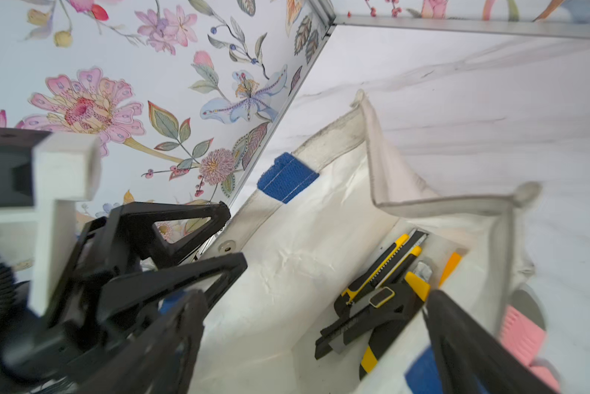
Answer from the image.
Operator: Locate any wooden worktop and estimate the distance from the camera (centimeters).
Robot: I can't find the wooden worktop in this picture.
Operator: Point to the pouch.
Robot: (x=313, y=220)
